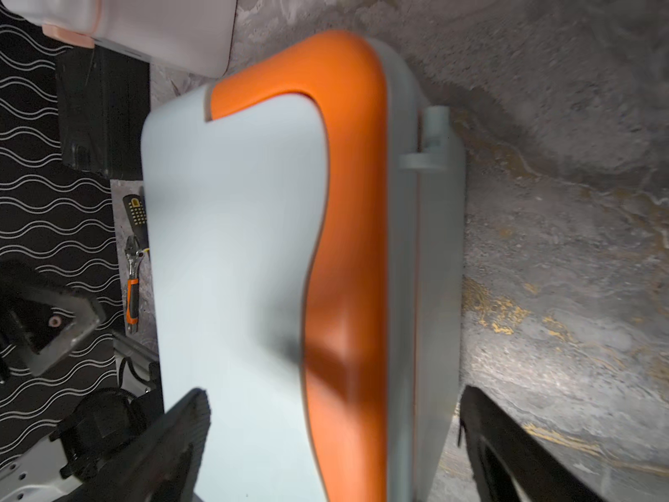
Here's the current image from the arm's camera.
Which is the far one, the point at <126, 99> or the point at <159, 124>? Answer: point at <126, 99>
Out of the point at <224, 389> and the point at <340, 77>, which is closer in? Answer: point at <340, 77>
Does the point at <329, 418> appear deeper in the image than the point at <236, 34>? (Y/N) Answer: N
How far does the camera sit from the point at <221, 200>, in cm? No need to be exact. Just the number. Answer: 12
